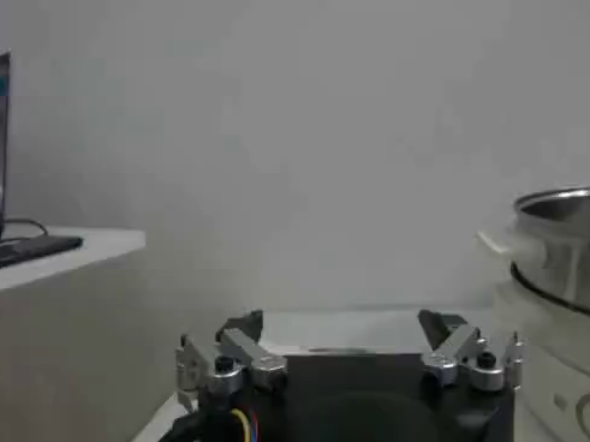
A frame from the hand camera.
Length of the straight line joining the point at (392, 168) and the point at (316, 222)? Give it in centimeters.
Best guess: 16.9 cm.

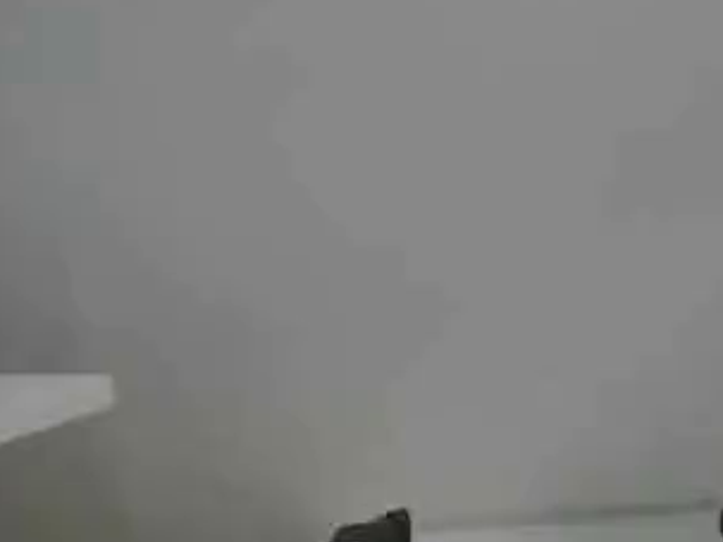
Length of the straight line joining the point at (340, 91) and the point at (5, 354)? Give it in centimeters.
Best guess: 43.1 cm.

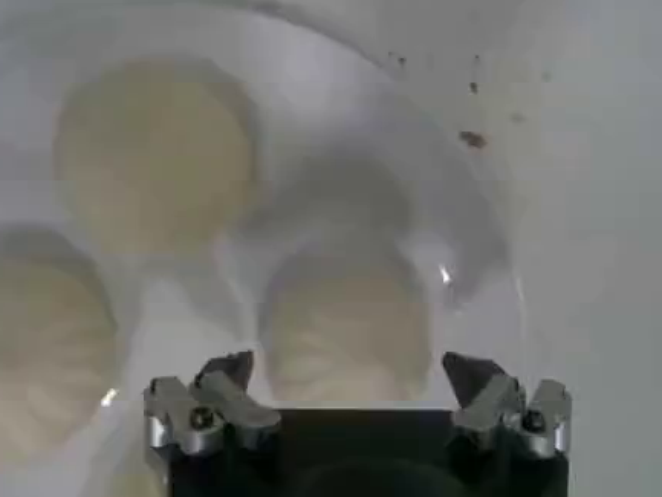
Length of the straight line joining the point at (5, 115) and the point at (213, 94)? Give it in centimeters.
Best guess: 8.9 cm.

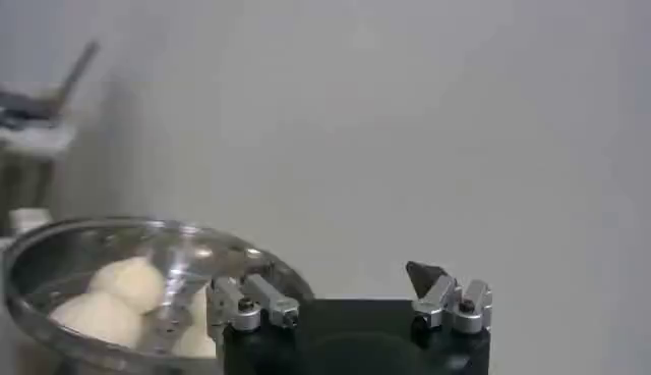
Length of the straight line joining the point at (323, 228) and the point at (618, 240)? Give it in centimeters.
Best guess: 43.7 cm.

